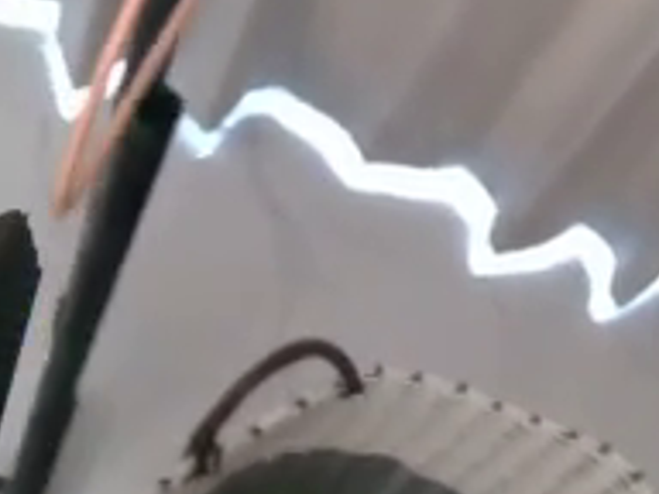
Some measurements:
- Can you measure the spot at 454,22 to the spot at 248,8 in meters?
- 0.24m
- What depth would a depth sensor at the camera report for the spot at 46,142 in meters?
- 1.38m
- i need the depth for the spot at 458,234
(in meters)
- 1.52m
